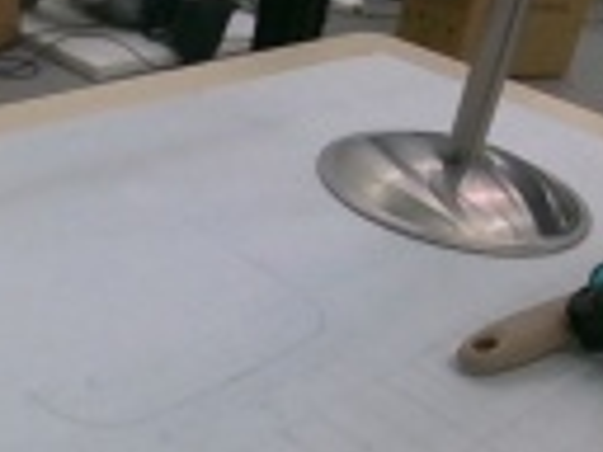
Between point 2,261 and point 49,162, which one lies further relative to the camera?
point 49,162

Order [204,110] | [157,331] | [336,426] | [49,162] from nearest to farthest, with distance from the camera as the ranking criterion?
[336,426] < [157,331] < [49,162] < [204,110]

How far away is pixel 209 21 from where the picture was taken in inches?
103.10

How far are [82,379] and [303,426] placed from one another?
8.6 cm

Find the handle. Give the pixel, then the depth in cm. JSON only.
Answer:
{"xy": [515, 331], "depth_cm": 45.0}

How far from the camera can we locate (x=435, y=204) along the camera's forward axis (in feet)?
1.866

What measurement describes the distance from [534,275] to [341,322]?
0.415ft

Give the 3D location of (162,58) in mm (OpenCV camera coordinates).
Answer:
(-357, -417, 2608)

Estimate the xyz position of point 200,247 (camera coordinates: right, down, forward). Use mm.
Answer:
(-50, 11, 496)

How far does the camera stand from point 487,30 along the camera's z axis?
0.558 m

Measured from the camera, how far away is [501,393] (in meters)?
0.433

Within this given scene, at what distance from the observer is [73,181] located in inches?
21.23

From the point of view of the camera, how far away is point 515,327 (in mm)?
452

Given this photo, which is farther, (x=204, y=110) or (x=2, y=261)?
(x=204, y=110)

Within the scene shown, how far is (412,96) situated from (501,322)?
0.347 meters

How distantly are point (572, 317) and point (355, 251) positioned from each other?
0.114 meters

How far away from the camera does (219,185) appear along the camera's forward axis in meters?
0.566

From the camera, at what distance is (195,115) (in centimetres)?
65.8
